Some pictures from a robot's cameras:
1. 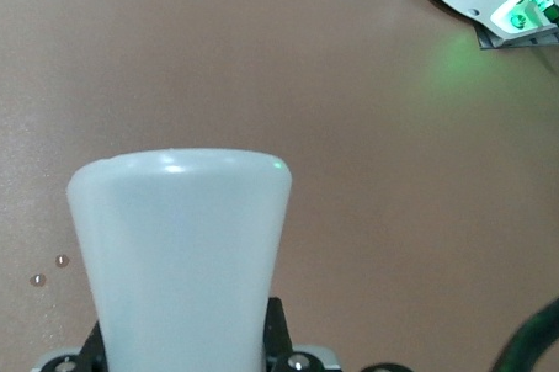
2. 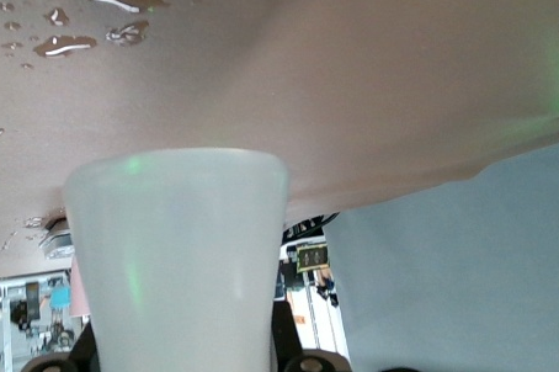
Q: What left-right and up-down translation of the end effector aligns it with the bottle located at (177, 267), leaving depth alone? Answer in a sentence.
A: 0.001 m to the left and 0.035 m up should do it.
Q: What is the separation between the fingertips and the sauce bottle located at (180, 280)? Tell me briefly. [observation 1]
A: roughly 0.045 m
